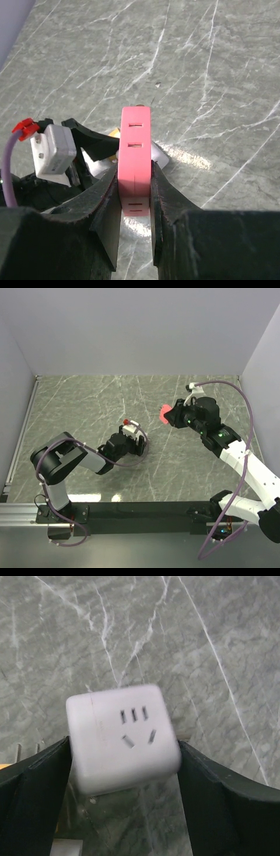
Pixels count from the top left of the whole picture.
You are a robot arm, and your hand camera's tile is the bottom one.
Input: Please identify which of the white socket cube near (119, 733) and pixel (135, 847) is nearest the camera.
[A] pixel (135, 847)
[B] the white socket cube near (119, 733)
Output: B
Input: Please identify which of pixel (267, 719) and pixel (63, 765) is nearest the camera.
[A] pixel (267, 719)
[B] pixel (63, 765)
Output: B
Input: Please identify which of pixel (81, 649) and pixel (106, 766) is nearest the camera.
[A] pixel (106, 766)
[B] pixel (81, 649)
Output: A
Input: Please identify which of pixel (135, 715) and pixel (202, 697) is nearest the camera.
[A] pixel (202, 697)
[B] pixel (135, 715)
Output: B
